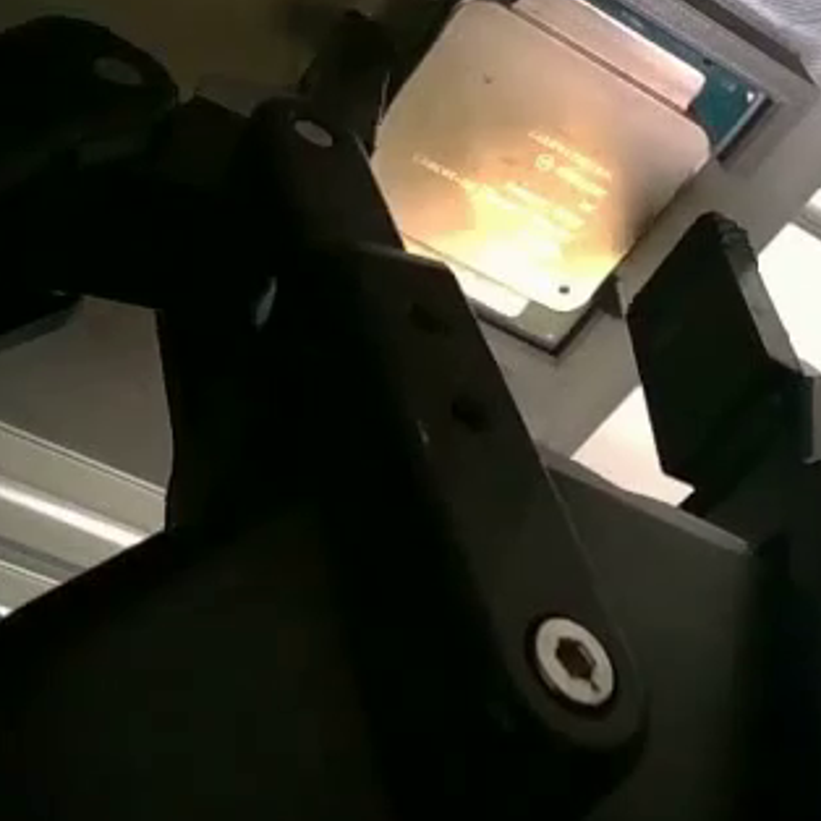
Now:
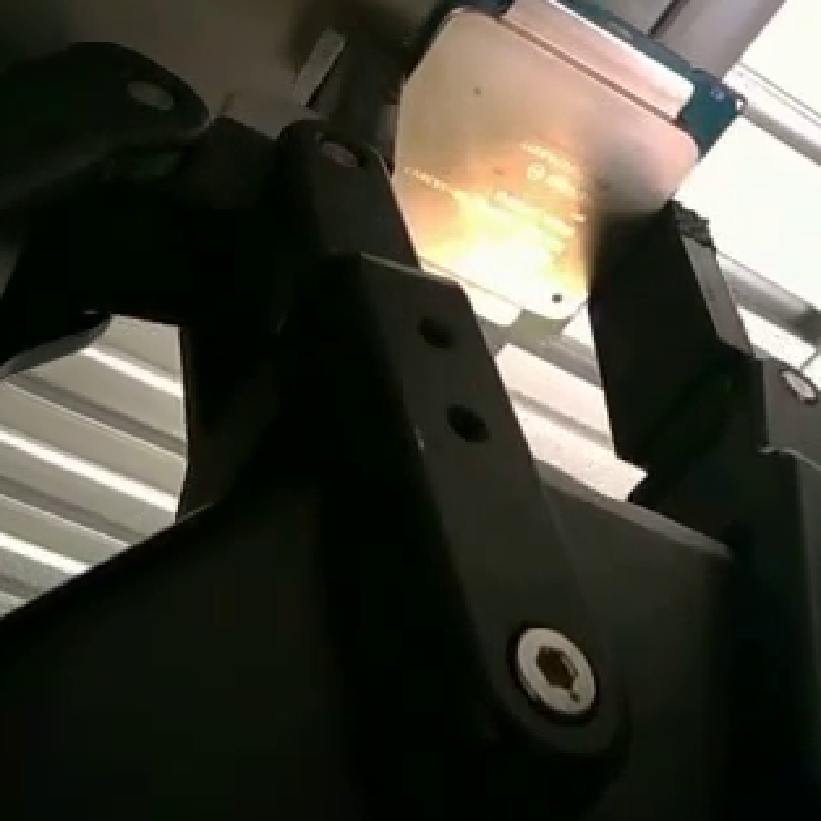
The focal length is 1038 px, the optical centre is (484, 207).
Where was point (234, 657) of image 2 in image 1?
on the gripper
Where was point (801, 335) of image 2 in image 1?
out of view
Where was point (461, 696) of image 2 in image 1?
on the gripper
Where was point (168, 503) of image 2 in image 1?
hidden
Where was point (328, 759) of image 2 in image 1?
on the gripper
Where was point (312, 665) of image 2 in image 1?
on the gripper
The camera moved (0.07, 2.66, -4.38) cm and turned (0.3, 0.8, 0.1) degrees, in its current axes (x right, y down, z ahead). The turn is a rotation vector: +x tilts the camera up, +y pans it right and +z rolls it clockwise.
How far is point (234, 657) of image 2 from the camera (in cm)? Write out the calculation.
Same point in image 1: it moves with the camera, so can't triangulate
Depth ~ 6.3 cm
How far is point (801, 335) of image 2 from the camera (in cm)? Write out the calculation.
Same point in image 1: out of view, so can't triangulate
Depth ~ 25.8 cm
